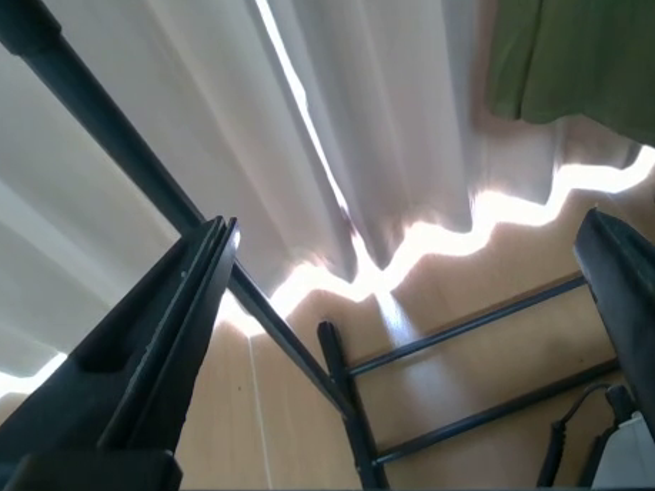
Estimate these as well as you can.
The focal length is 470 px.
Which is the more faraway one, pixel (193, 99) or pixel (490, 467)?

pixel (490, 467)

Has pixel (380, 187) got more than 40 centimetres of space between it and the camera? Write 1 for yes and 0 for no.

1

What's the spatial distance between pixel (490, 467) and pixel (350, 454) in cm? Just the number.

24.6

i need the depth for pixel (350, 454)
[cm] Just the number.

83.2

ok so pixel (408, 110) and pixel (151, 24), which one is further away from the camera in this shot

pixel (408, 110)

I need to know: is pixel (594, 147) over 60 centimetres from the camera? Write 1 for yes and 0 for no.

1

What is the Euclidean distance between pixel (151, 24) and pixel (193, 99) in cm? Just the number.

10.1

